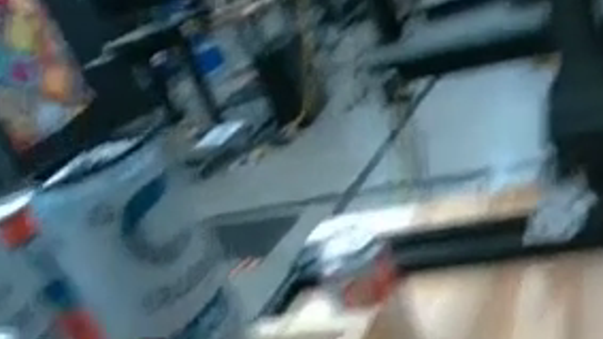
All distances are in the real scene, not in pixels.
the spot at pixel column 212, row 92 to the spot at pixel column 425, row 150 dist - 1.81 m
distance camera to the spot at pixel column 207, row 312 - 0.27 m
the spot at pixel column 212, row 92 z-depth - 4.78 m
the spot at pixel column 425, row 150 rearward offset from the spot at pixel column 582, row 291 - 2.91 m
